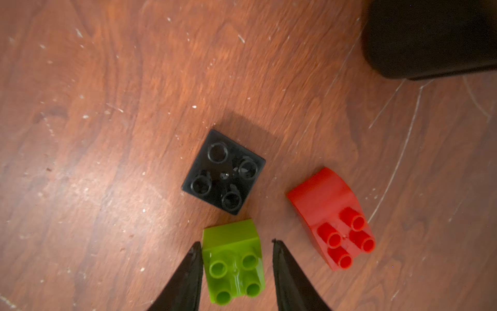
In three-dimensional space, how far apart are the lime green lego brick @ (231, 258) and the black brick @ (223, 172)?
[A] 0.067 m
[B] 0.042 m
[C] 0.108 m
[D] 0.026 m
B

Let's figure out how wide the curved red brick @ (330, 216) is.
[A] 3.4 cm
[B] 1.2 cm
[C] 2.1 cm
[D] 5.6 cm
A

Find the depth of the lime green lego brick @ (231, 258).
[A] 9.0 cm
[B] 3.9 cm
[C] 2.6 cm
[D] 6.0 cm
A

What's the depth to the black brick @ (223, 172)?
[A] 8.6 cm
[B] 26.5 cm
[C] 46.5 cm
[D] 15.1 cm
A

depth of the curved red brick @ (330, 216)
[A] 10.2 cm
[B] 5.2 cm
A

